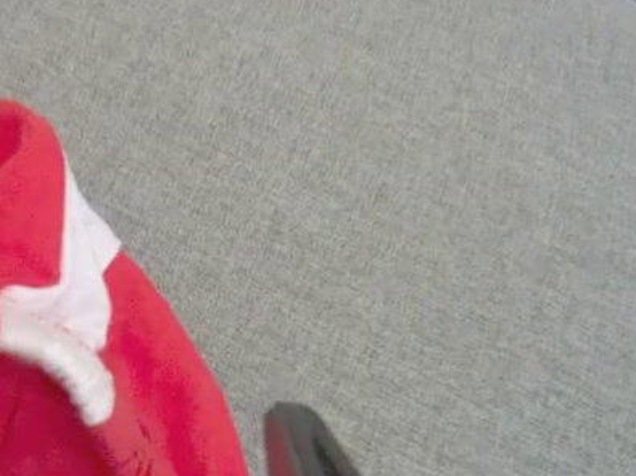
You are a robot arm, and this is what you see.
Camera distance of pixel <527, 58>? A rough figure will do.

0.27 m

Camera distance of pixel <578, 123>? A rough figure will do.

0.27 m

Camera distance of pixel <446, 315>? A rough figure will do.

0.21 m

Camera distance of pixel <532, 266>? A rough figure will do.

0.23 m

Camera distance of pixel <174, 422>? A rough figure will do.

0.13 m

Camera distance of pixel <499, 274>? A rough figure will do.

0.23 m

